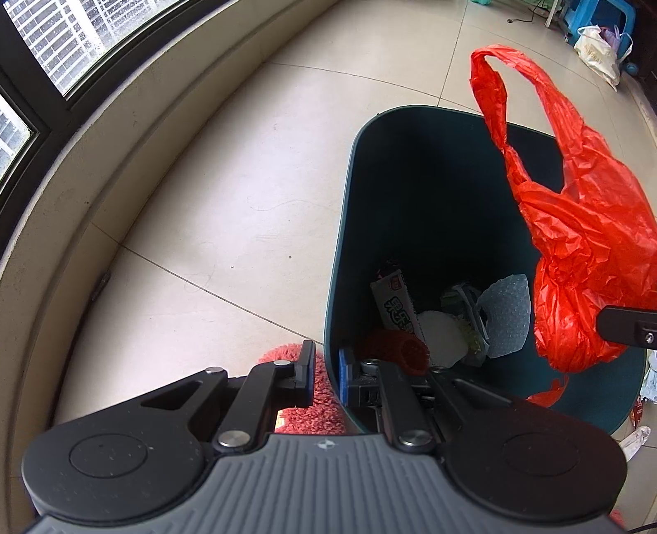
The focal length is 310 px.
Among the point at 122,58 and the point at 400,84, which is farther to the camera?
the point at 400,84

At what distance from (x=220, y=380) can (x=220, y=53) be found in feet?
2.31

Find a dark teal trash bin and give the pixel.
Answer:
(341,255)

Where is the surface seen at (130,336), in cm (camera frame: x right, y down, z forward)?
(-27.9, 9.7, 36.4)

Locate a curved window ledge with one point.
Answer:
(121,172)

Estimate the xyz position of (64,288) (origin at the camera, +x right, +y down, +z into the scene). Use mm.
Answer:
(-400, 31, 342)

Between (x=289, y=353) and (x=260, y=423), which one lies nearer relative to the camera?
(x=260, y=423)

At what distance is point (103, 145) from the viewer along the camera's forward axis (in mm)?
368

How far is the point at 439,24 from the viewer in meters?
0.75

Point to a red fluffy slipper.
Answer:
[303, 411]

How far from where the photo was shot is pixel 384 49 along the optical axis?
64.7cm

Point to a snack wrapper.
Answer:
[394, 304]

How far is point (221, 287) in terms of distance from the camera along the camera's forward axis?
0.39 metres

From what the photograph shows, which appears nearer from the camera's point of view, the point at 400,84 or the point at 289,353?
the point at 289,353

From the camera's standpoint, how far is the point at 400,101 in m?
0.54

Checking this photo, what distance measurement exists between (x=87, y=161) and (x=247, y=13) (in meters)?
0.52

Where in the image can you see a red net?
(394, 353)

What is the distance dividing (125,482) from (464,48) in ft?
3.42

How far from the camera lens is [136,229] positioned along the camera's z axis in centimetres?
43.5

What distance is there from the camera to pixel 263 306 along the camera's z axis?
1.245ft

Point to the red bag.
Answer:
(584, 229)

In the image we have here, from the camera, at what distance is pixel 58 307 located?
0.33 m

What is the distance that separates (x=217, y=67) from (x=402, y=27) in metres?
0.59
